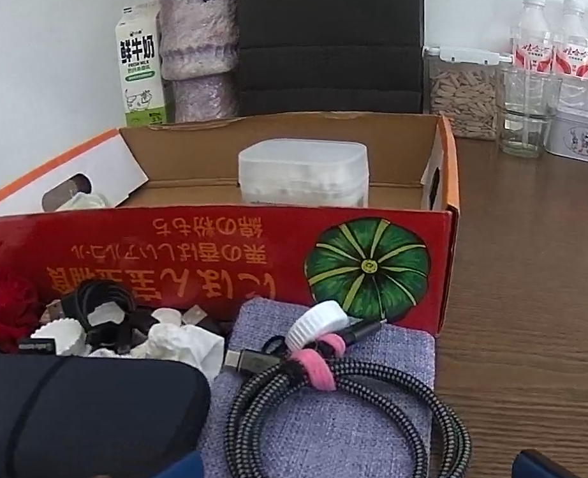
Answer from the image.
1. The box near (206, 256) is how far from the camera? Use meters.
0.238 m
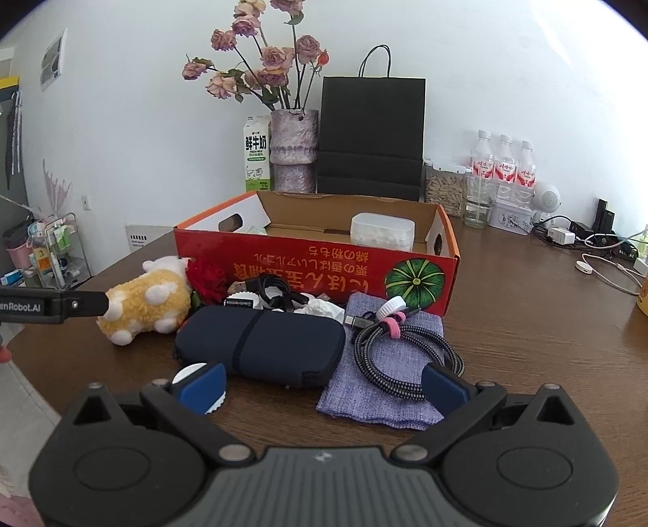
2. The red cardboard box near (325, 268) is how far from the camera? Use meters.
0.303 m
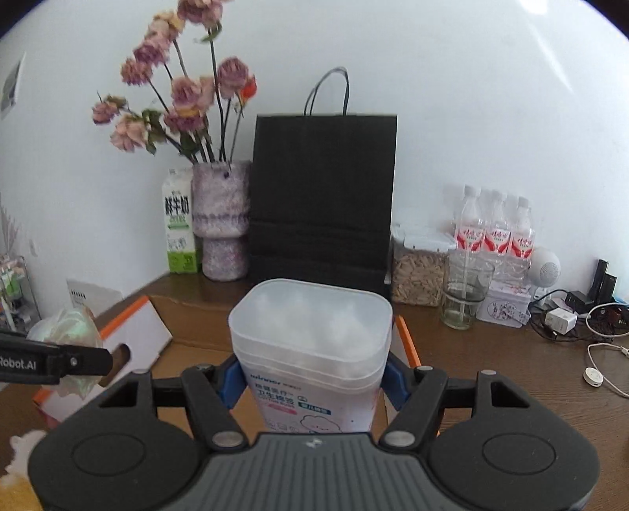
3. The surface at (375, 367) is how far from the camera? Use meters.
0.096 m
